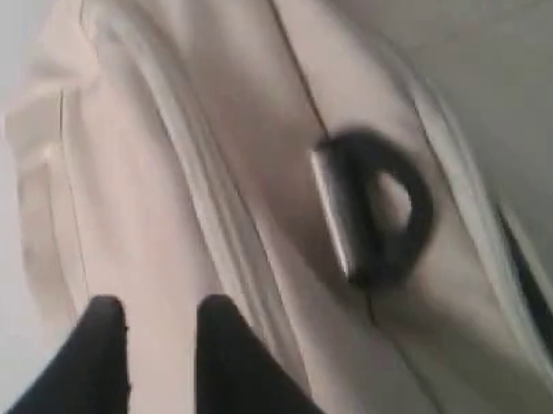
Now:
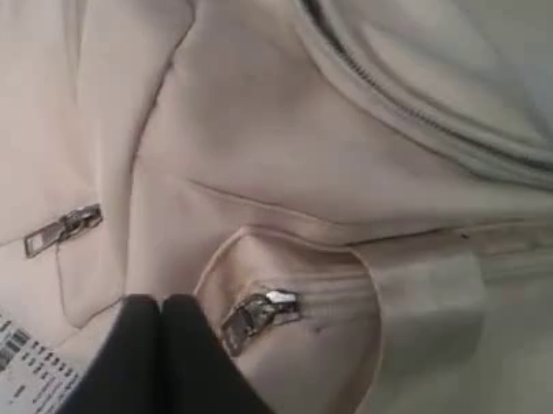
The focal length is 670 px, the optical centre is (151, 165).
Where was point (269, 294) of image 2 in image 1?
out of view
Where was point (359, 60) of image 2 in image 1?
out of view
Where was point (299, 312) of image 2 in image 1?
out of view
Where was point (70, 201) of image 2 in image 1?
out of view
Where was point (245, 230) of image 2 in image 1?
out of view
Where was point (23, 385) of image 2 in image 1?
out of view
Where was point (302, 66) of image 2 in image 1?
out of view
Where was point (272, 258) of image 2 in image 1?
out of view
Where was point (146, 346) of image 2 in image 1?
on the gripper
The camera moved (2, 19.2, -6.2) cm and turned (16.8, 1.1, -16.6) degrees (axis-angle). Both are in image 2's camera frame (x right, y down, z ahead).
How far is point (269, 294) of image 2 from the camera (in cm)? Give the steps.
In image 1: out of view, so can't triangulate
Estimated depth ≈ 18.6 cm
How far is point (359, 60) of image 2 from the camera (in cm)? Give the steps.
In image 1: out of view, so can't triangulate
Estimated depth ≈ 18.6 cm
